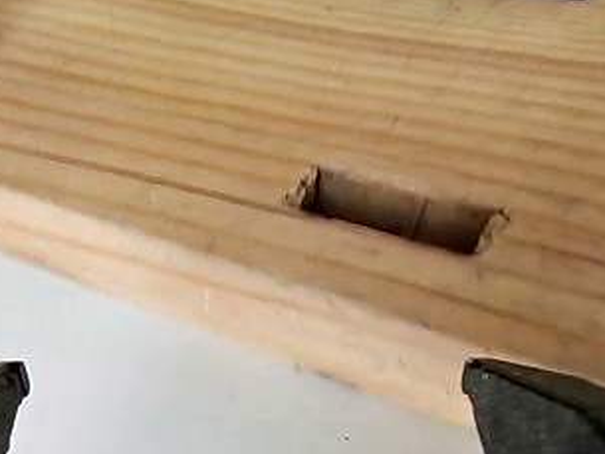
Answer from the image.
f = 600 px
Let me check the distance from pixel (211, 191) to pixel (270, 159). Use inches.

0.7 in

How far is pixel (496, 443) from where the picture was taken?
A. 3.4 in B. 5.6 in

A. 3.4 in

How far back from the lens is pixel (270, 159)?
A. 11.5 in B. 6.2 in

B. 6.2 in

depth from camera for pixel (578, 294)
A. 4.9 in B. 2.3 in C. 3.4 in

A. 4.9 in

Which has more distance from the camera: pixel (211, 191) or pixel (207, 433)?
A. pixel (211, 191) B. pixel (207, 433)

A. pixel (211, 191)

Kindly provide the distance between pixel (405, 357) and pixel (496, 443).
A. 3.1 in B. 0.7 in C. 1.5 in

C. 1.5 in

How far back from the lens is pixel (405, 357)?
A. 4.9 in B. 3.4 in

A. 4.9 in

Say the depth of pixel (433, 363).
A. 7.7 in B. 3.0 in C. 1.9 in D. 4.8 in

D. 4.8 in

